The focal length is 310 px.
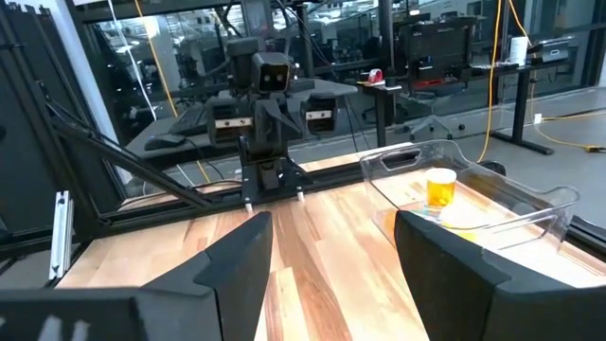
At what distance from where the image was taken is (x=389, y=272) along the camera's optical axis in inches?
15.69

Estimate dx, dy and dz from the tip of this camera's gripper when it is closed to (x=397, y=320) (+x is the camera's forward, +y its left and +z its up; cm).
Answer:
(21.9, -8.3, -14.3)

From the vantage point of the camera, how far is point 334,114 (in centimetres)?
48.6

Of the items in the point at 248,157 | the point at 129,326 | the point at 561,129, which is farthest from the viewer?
the point at 561,129

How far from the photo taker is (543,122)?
3.391 metres

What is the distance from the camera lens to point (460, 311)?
0.069 meters

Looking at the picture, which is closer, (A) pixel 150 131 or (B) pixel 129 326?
(B) pixel 129 326

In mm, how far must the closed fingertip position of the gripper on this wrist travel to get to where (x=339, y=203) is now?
486

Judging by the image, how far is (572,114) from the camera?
134.73 inches

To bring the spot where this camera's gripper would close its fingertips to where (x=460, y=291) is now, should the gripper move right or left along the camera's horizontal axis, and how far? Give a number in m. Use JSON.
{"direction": "right", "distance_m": 0.023}

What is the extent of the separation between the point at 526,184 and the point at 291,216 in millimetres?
2330

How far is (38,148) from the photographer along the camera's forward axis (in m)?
0.516

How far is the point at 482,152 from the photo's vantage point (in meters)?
2.864

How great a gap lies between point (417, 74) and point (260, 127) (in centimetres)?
200.5

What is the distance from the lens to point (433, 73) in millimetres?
2156

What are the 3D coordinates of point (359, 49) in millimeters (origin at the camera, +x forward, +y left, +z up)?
(3473, -560, 1367)

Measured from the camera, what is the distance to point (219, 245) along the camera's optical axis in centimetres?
7.6

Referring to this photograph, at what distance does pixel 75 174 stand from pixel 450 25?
2277 mm

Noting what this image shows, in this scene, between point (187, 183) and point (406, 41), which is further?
point (406, 41)

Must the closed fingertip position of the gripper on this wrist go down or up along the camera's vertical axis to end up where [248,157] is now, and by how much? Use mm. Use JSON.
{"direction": "up", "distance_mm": 44}

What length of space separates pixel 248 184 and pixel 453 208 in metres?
0.409

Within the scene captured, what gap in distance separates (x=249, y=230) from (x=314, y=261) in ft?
1.220

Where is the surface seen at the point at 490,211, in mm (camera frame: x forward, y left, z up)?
(493, -293, -67)

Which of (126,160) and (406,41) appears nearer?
(126,160)

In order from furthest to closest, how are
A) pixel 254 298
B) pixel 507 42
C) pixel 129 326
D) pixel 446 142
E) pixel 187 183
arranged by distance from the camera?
pixel 507 42
pixel 187 183
pixel 446 142
pixel 254 298
pixel 129 326

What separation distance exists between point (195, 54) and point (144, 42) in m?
0.518

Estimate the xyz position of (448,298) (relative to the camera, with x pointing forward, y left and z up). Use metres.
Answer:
(0.073, -0.033, -0.031)
